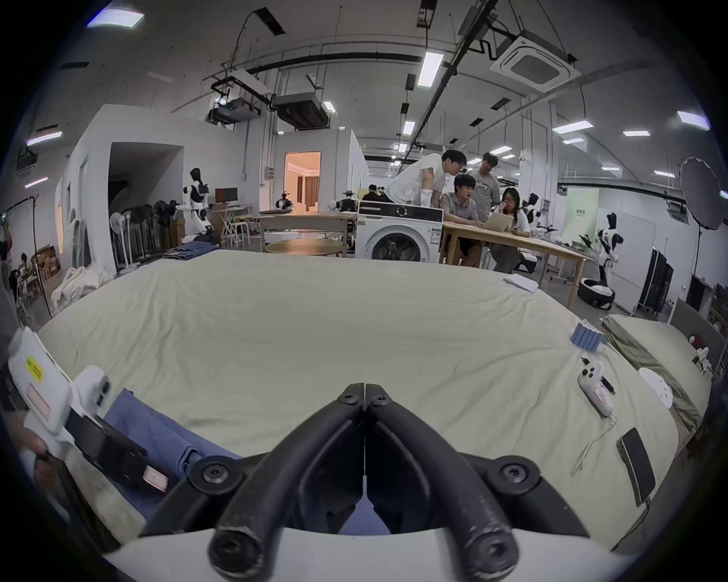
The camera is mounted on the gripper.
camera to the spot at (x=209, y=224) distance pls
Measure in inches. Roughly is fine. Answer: Roughly 120 in.
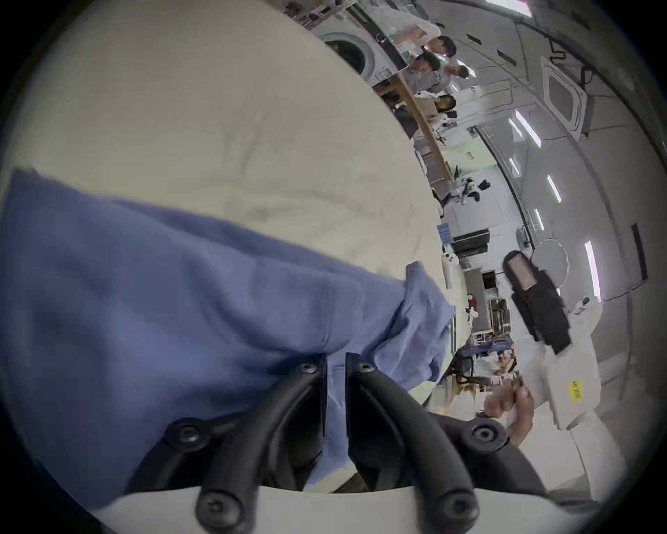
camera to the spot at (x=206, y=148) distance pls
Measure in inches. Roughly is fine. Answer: Roughly 3 in.
